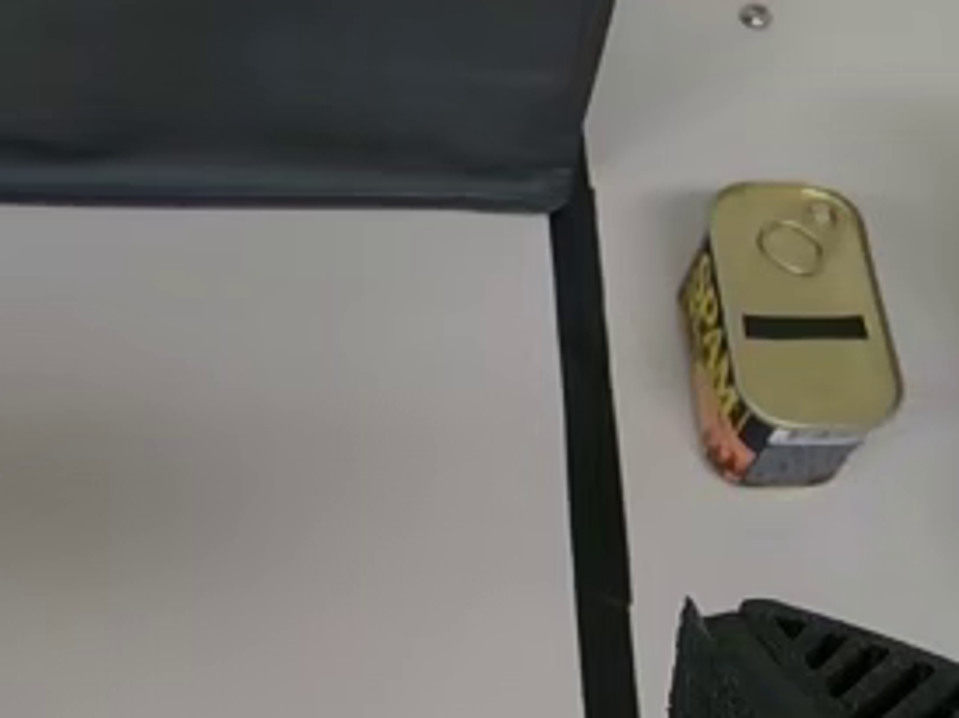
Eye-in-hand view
I'm wondering whether the SPAM can at (799, 380) is less wide than 10 cm. True or false?
=> true
Distance of the SPAM can at (799, 380) from the lens, in cm? Tell me briefly.
=> Estimated at 45.5 cm.
What is the longest dimension of the SPAM can at (799, 380), in cm? Tell me briefly.
=> Approximately 10.8 cm.
